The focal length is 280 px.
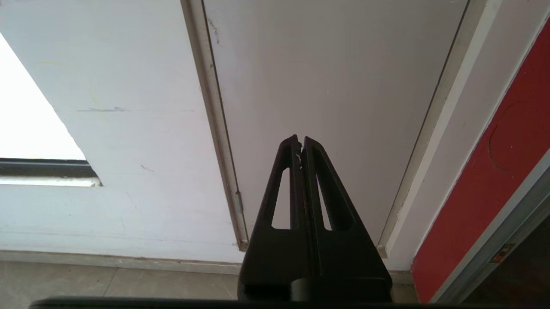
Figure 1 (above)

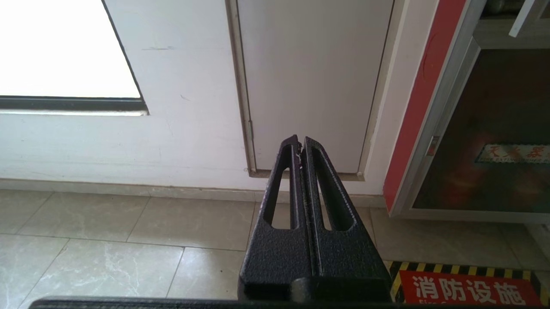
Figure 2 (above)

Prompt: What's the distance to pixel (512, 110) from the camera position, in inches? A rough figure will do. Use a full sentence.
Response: From where the picture was taken, pixel (512, 110) is about 33 inches away.

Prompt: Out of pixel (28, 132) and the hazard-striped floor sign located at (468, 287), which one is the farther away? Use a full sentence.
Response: Between pixel (28, 132) and the hazard-striped floor sign located at (468, 287), the one lying at greater depth is pixel (28, 132).

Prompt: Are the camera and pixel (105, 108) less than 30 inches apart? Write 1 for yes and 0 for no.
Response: 0

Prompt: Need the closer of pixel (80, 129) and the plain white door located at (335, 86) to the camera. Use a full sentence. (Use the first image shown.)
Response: When pixel (80, 129) and the plain white door located at (335, 86) are compared by distance to the camera, the closer is the plain white door located at (335, 86).

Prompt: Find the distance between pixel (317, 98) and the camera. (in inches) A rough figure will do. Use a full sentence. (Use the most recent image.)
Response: Pixel (317, 98) is at a depth of 44 inches.

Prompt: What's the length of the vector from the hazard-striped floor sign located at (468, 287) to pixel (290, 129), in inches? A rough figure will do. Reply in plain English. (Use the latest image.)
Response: Straight-line distance, the hazard-striped floor sign located at (468, 287) to pixel (290, 129): 39 inches.

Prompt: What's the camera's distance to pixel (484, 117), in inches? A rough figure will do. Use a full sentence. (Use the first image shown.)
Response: Pixel (484, 117) lies at roughly 25 inches from the camera.

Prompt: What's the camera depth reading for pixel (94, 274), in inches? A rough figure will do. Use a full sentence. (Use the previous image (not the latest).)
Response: The estimated depth of pixel (94, 274) from the camera is 49 inches.

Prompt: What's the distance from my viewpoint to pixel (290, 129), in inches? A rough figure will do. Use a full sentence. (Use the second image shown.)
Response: The distance from the camera to pixel (290, 129) is 49 inches.

